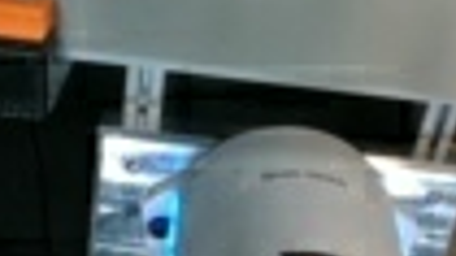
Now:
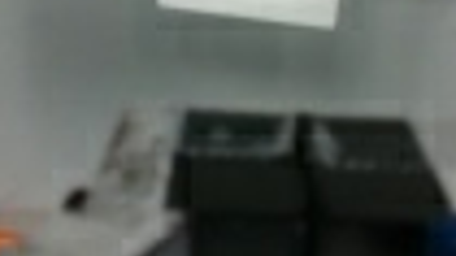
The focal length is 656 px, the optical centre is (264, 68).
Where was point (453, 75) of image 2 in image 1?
out of view
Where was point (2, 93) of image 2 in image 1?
out of view
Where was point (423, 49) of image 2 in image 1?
out of view
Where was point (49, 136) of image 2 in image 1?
out of view
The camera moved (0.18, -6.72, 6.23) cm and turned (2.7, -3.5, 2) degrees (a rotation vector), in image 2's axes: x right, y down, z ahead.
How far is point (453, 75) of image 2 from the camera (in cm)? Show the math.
Same point in image 1: out of view, so can't triangulate
Estimated depth ≈ 19.2 cm
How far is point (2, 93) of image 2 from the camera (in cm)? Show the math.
Same point in image 1: out of view, so can't triangulate
Estimated depth ≈ 19.5 cm
